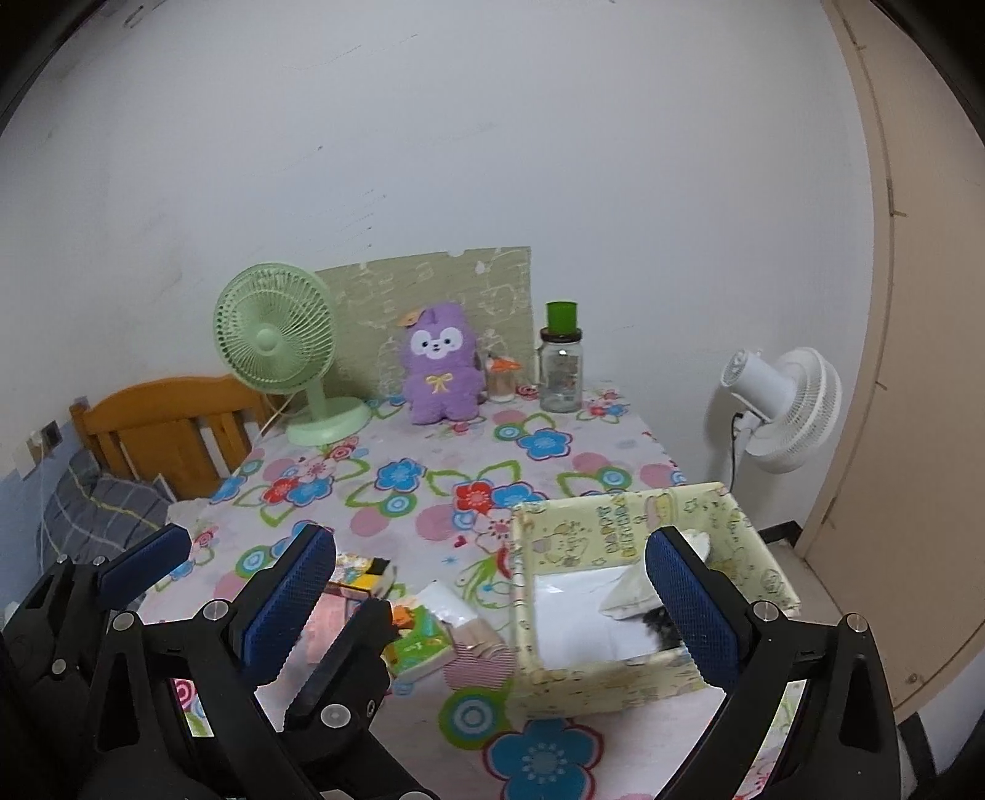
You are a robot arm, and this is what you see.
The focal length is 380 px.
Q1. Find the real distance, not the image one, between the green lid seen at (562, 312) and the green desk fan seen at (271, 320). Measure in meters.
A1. About 0.45 m, straight-line.

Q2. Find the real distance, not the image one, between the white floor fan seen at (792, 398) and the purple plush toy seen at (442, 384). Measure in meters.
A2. About 0.70 m, straight-line.

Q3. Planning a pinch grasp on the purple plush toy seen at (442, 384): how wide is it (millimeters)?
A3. It measures about 127 mm.

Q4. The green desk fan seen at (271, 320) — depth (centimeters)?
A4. About 48 cm from the camera.

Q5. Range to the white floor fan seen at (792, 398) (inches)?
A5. 24 in, roughly.

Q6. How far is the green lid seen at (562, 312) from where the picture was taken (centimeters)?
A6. Its depth is about 59 cm.

